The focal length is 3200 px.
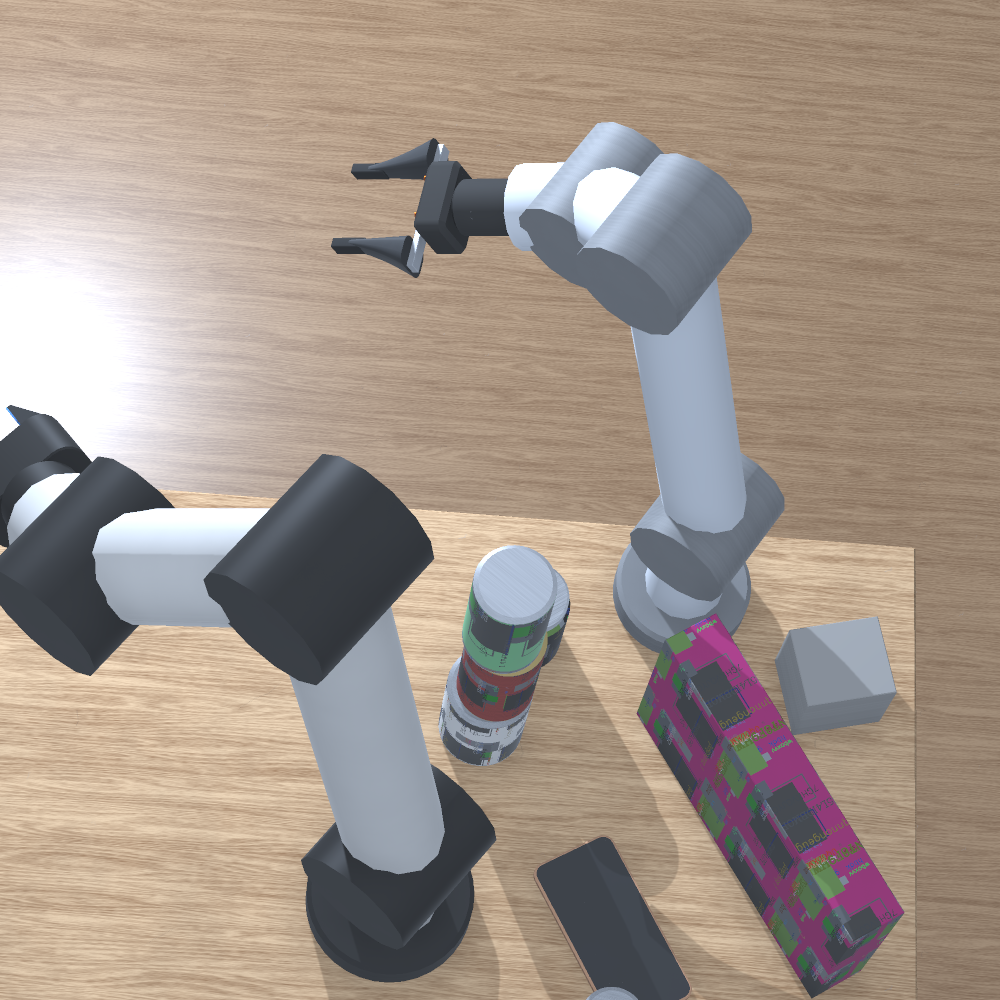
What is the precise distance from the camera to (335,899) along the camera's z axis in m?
2.60

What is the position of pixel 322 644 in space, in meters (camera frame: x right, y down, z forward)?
(-0.120, 0.097, 2.156)

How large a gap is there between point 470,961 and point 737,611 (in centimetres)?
39.2

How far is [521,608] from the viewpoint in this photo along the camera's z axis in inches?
97.45

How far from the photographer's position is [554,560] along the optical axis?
2.88 m

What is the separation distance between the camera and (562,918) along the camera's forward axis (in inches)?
107.88

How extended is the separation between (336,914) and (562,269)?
0.58 meters

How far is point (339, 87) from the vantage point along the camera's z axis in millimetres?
3808

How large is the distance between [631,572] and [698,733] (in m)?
0.21

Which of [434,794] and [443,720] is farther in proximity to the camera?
[443,720]

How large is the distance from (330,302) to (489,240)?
20.4 cm

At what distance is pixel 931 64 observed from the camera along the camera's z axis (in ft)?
12.77

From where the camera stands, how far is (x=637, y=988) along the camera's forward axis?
272.2cm

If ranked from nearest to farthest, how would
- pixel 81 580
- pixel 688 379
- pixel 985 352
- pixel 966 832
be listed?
pixel 81 580 → pixel 688 379 → pixel 966 832 → pixel 985 352

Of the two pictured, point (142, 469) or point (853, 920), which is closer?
point (853, 920)

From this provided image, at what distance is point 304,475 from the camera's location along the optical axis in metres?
2.21

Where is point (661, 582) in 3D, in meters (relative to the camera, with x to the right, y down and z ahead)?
(0.140, 0.072, 2.785)
